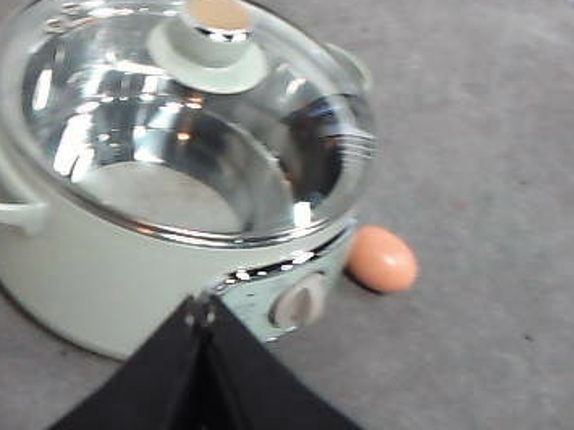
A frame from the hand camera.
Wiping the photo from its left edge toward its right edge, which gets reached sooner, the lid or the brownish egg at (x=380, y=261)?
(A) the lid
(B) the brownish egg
(A)
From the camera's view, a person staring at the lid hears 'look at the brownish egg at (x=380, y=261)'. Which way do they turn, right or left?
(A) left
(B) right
(B)
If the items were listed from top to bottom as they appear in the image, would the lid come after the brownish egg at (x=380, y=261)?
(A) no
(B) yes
(A)
